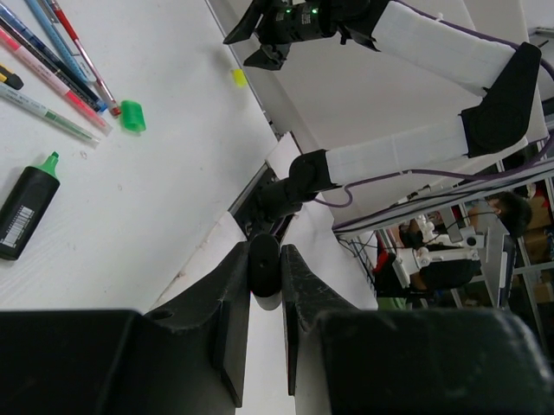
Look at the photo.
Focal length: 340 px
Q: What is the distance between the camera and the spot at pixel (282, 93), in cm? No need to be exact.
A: Roughly 82 centimeters.
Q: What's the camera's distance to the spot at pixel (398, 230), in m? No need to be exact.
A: 1.55 meters from the camera.
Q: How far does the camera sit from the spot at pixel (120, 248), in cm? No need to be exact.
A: The camera is 34 centimeters from the spot at pixel (120, 248).
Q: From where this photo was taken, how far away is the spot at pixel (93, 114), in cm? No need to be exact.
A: I'd estimate 35 centimeters.
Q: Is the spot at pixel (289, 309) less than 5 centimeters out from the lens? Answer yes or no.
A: No
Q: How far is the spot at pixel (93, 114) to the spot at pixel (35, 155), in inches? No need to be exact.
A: Somewhere around 3 inches.
